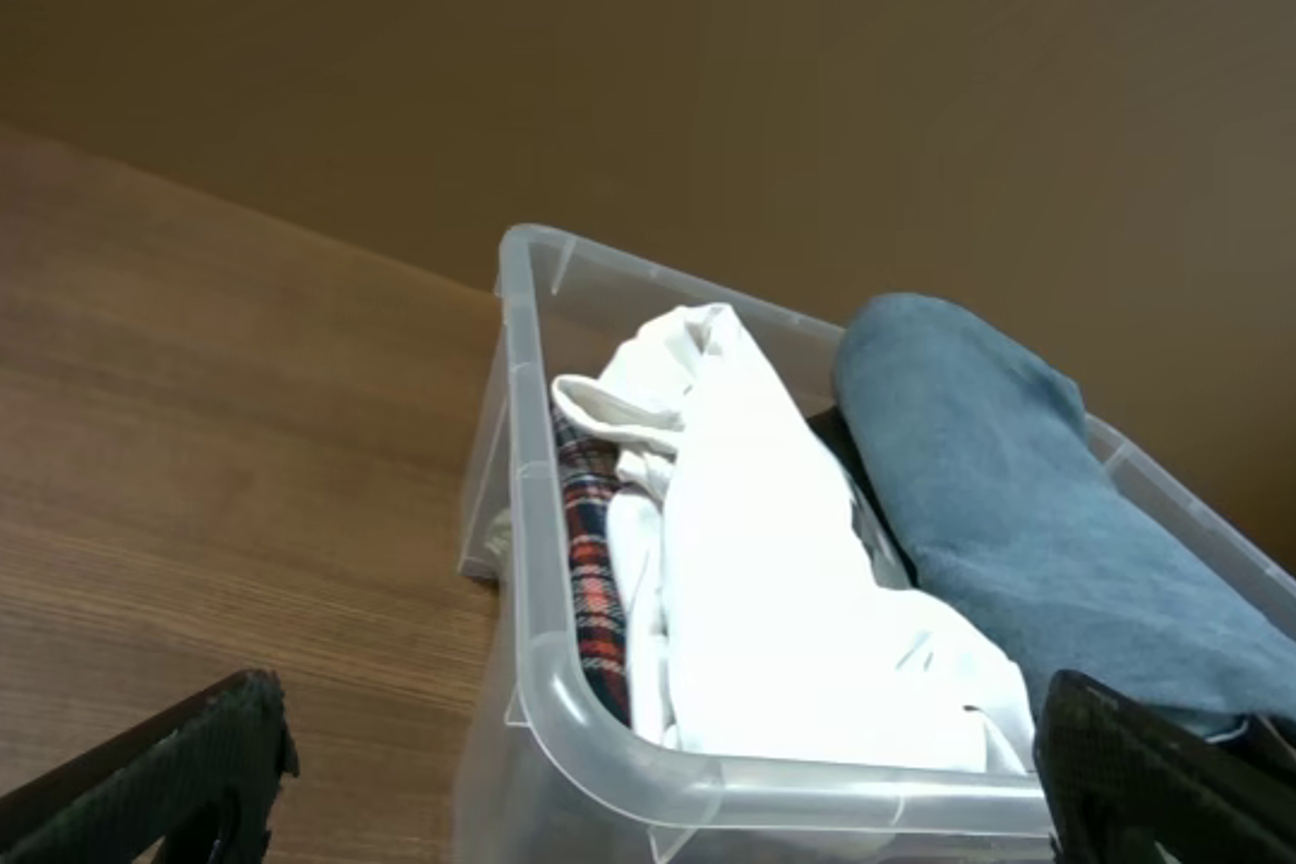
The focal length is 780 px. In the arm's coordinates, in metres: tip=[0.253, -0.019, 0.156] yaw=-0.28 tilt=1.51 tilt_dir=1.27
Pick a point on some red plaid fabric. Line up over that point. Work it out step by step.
Red plaid fabric: at (594, 565)
Spot straight below the gripper: below the picture
Error right in the picture ≈ 0.009 m
Error up in the picture ≈ 0.118 m
Picture right, in the arm's axes = (cos(yaw), sin(yaw)) = (cos(-0.28), sin(-0.28)) = (0.961, -0.276)
Picture up, in the arm's axes = (-sin(yaw), cos(yaw)) = (0.276, 0.961)
Move = error right * picture right + error up * picture up = 0.009 * (0.961, -0.276) + 0.118 * (0.276, 0.961) = (0.041, 0.111) m
Target = tip + move = (0.253, -0.019) + (0.041, 0.111) = (0.294, 0.092) m
Length of the move = sqrt(0.041^2 + 0.111^2) = 0.118 m
Lined up before the move (within 0.02 m)? 0.118 >= 0.02, so no
